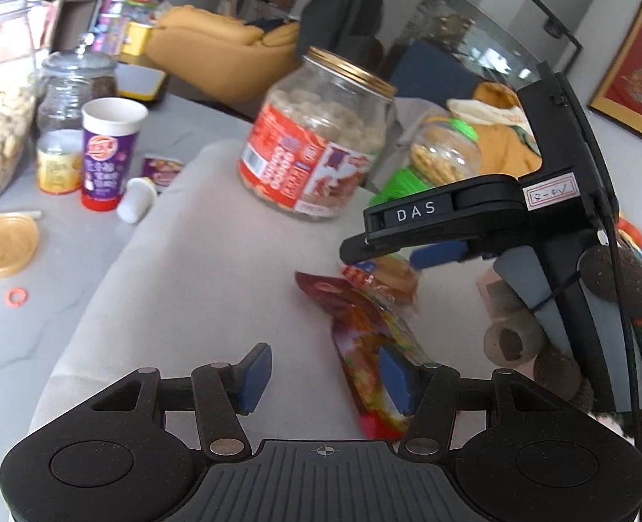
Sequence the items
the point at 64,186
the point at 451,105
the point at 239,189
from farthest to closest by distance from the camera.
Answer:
the point at 451,105 > the point at 64,186 > the point at 239,189

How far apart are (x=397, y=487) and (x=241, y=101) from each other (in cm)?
166.1

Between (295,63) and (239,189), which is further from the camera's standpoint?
(295,63)

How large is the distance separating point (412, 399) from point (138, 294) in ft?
0.481

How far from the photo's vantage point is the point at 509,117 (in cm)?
108.5

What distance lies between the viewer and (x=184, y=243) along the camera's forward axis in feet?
0.675

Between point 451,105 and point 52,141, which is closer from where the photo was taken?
point 52,141

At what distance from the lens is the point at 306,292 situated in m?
0.216

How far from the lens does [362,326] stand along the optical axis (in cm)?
19.9

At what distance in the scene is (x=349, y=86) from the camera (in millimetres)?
243

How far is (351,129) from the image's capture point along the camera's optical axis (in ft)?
0.846

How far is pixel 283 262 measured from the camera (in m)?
0.241

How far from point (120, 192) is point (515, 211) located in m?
0.406

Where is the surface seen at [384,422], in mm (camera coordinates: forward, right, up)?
(155, 33, -83)

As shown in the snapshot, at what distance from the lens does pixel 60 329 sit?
22.4cm

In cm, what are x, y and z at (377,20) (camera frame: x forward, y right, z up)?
(117.5, 24.5, 107.0)

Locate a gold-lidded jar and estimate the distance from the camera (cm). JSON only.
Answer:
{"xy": [319, 133], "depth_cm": 25.0}

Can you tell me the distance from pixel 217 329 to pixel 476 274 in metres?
0.346
